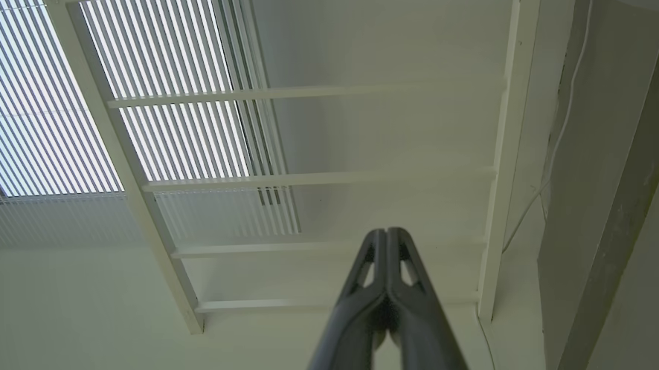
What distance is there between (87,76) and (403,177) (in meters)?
0.658

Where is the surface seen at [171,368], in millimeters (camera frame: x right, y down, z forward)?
(-447, 525, 1051)

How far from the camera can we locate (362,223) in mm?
1084

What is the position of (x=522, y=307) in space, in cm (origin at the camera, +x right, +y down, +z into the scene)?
(54.5, 34.5, 94.5)

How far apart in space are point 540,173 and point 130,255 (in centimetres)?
124.9

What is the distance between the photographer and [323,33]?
814 millimetres

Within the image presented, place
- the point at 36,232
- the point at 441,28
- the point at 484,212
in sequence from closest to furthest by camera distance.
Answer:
1. the point at 441,28
2. the point at 484,212
3. the point at 36,232

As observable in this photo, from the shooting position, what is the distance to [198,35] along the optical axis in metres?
0.802

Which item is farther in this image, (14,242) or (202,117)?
(14,242)

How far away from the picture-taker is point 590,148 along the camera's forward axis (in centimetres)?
68.5

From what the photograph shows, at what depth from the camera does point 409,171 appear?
78.1cm

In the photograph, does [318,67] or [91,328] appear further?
[91,328]

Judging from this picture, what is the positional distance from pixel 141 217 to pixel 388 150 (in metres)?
0.634

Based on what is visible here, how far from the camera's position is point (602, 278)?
681 millimetres

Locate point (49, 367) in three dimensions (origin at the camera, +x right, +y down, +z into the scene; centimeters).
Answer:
(-82.7, 54.1, 111.2)

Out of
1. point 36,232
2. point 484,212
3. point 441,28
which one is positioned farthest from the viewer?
point 36,232

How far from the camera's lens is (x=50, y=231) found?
50.67 inches

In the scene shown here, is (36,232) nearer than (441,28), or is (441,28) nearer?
(441,28)

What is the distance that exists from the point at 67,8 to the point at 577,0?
1006 millimetres

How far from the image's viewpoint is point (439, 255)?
101.9 centimetres

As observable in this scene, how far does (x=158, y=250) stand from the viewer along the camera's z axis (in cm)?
94.6

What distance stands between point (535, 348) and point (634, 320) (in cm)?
33.0

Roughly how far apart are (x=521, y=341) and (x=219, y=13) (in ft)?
3.555
